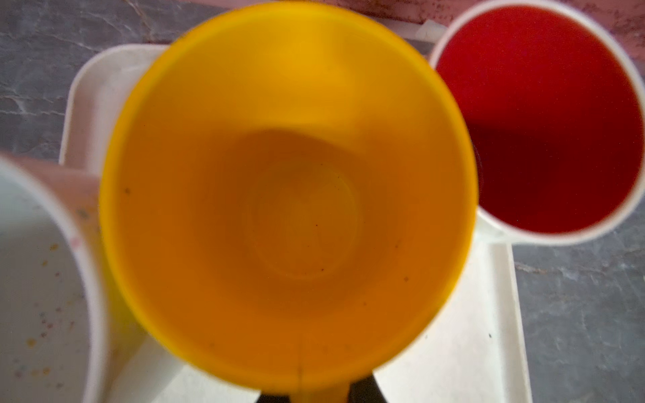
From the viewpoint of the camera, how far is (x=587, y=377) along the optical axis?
0.150 metres

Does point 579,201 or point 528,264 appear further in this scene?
point 528,264

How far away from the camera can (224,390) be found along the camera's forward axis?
0.428ft

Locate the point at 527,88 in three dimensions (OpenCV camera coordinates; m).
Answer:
(0.096, -0.048, 0.105)

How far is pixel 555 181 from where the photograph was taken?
0.329ft

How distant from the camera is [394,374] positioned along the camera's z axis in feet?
0.453

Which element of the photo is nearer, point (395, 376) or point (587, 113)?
point (587, 113)

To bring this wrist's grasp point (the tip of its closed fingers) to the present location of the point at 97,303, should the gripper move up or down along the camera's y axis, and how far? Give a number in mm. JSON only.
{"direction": "up", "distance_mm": 31}

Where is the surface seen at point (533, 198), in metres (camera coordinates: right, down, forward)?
(0.100, -0.001, 0.107)

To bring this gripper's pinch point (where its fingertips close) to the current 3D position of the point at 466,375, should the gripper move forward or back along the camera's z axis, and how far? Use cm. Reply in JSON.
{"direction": "forward", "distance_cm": 4.7}

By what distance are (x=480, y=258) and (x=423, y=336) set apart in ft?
0.202

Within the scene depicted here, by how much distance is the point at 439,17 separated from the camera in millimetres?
189

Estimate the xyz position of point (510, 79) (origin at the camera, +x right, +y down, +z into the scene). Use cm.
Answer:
(8.9, -5.3, 10.6)

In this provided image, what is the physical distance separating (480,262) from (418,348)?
0.067m

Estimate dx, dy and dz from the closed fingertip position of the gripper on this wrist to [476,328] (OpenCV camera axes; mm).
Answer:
(101, 26, 51)

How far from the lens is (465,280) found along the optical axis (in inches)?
5.88

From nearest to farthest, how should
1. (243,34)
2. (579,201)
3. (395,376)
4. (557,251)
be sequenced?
(243,34) → (579,201) → (395,376) → (557,251)

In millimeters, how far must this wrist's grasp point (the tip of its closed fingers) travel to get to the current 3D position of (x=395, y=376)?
81

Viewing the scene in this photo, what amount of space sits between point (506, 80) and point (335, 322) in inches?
5.02

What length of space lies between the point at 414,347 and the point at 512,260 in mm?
80

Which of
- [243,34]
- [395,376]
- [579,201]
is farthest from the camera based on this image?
[395,376]

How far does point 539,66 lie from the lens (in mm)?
96

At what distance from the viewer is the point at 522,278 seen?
15.6 cm

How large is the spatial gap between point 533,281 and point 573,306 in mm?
31

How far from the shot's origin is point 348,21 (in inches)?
2.22

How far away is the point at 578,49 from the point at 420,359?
160mm

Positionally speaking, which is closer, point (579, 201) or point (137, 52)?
point (579, 201)
